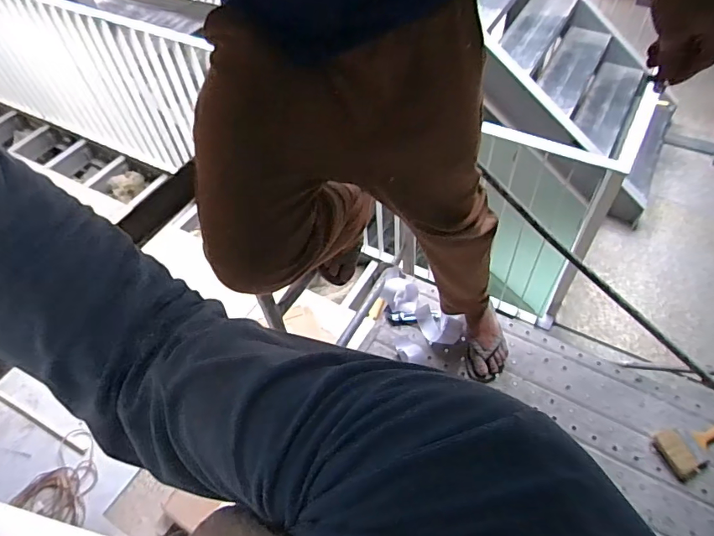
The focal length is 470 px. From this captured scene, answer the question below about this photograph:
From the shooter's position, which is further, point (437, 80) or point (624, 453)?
point (624, 453)

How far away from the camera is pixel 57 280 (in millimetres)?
269

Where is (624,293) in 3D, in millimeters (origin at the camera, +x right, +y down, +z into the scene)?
(1318, 125, 2266)

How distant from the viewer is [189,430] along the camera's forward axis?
0.849ft

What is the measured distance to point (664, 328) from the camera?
87.21 inches

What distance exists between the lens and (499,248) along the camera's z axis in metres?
2.03

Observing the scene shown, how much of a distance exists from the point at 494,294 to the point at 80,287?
213.5 centimetres

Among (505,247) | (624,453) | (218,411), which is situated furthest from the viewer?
(505,247)

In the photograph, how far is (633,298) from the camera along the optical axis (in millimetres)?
2229

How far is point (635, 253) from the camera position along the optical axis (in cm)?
220.4

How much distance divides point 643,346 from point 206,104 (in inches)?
84.91

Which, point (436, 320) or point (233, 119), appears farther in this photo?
point (436, 320)

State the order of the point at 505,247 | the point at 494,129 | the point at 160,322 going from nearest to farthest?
the point at 160,322 → the point at 505,247 → the point at 494,129

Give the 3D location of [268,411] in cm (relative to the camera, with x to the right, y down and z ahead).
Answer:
(-4.4, 7.3, 23.6)

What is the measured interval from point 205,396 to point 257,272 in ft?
1.09

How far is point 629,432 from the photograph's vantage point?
3.640 feet

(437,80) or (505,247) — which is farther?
(505,247)

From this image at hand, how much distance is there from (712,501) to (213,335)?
127.0 centimetres

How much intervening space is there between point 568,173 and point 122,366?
5.933ft

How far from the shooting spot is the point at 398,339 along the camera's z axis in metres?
1.26

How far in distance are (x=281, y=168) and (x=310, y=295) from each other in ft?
5.73

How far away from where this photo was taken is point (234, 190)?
58.7 centimetres

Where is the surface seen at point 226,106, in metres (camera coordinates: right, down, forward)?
(-0.158, -0.195, 0.591)
